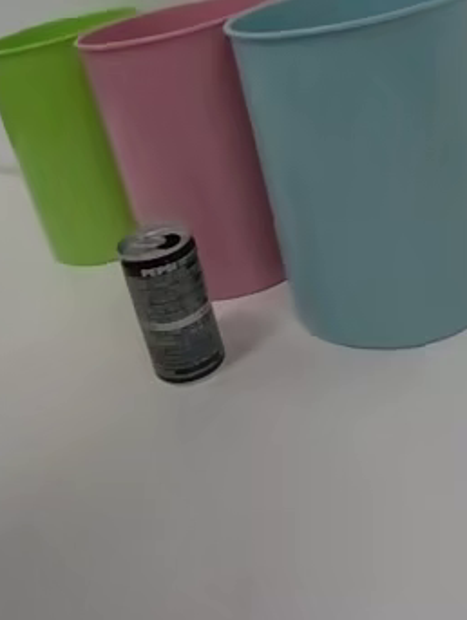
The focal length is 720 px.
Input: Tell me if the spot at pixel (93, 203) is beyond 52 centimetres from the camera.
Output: yes
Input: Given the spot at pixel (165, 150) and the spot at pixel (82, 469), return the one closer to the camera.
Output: spot at pixel (82, 469)
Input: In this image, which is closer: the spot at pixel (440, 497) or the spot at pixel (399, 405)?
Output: spot at pixel (440, 497)
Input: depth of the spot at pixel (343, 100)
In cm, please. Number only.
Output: 40.2
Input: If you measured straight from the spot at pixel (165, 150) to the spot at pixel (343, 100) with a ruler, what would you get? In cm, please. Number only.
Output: 17.3
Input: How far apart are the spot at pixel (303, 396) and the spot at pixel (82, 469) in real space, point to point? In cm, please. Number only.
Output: 14.7
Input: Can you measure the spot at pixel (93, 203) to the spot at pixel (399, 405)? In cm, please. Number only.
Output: 36.4
